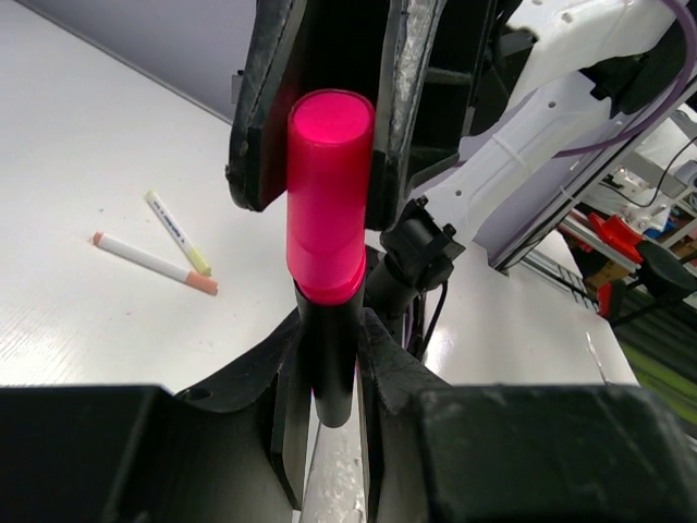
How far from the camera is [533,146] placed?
16.60 inches

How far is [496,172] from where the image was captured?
1.428 ft

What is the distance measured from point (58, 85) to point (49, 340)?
0.382m

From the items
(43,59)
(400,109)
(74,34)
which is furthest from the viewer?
(74,34)

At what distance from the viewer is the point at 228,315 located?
0.429 meters

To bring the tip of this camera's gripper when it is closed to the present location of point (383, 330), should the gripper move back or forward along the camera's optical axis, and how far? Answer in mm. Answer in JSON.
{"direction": "back", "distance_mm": 33}

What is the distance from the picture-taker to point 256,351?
0.335 feet

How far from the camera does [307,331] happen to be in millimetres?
110

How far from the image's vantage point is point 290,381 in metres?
0.083

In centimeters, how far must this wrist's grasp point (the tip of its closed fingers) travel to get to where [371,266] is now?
44.5

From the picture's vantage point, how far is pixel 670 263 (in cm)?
210.2

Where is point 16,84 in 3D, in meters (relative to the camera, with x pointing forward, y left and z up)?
(0.497, 0.394, 0.216)

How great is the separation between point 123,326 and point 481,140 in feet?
1.871

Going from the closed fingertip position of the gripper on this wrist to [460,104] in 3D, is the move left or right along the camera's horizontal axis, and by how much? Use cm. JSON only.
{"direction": "right", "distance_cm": 3.8}

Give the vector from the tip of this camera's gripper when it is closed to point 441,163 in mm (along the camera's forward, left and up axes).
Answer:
(-29, -31, 45)

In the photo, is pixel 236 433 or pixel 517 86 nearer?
pixel 236 433

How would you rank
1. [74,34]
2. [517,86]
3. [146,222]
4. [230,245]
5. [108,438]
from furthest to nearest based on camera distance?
[74,34] > [230,245] > [146,222] > [517,86] > [108,438]

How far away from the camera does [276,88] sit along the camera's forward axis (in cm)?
6.6

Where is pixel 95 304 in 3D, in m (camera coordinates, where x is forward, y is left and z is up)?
(0.363, 0.220, -0.032)

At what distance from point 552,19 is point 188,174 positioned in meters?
0.442

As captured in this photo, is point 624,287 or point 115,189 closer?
point 115,189

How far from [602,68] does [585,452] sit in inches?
17.61

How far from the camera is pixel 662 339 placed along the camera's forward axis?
9.983ft

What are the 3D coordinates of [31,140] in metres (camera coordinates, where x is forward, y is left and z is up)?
(0.450, 0.343, 0.136)

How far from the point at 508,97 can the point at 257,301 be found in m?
0.319

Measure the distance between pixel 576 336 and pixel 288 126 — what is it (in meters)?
0.887

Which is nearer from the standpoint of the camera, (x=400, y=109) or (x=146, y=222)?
(x=400, y=109)
